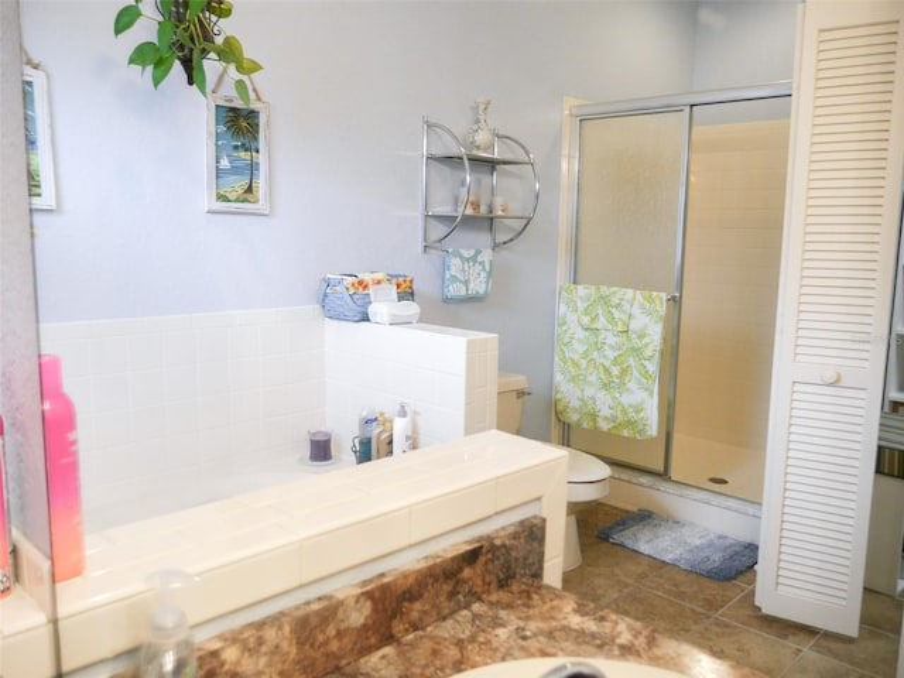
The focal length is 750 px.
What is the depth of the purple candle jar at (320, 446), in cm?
267.4
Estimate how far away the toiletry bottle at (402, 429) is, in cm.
230.5
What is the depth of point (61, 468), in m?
0.738
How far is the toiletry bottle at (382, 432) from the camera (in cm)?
235.0
